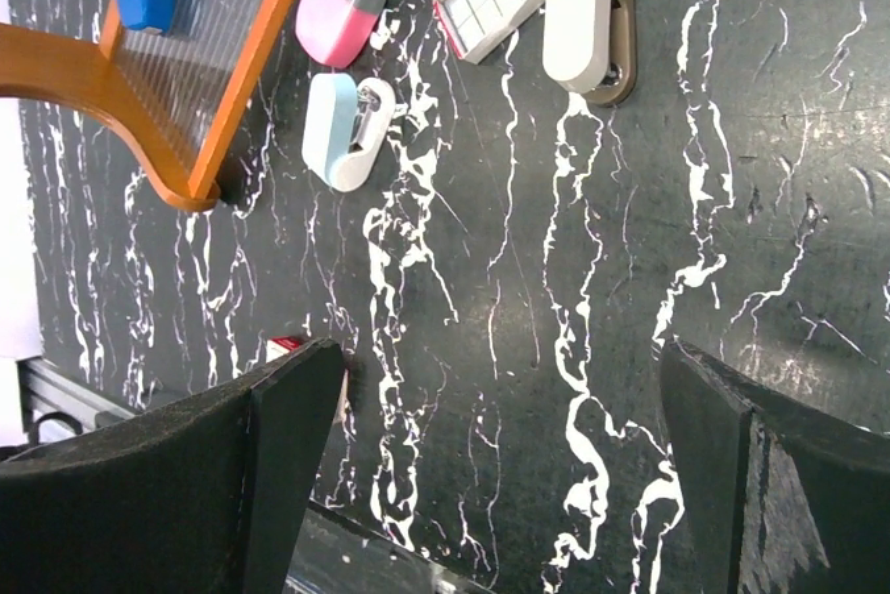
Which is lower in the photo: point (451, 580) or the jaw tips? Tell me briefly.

In the photo, point (451, 580) appears lower than the jaw tips.

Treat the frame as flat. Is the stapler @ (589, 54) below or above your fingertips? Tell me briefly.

The stapler @ (589, 54) appears above the fingertips in the frame.

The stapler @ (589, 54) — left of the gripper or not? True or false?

False.

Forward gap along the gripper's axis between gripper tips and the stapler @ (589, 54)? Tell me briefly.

4.9 inches from the fingertips.

